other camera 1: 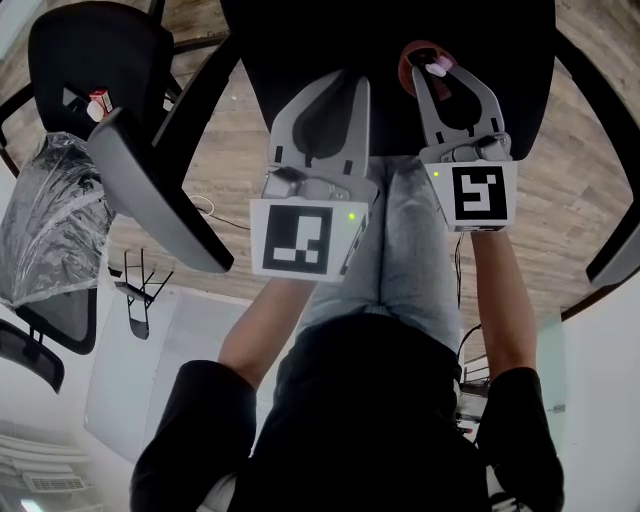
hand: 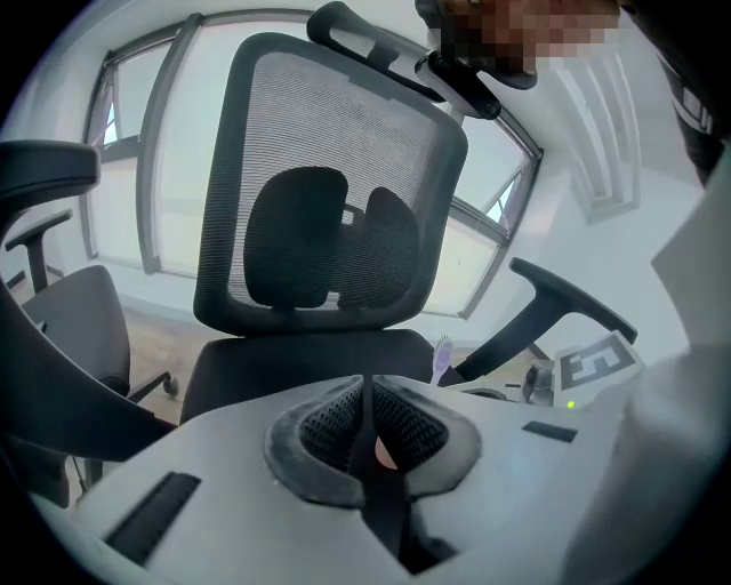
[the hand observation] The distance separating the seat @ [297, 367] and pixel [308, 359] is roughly 2.7 cm.
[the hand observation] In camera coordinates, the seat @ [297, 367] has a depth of 27.6 cm.
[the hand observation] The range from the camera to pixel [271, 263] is 24.7 cm.
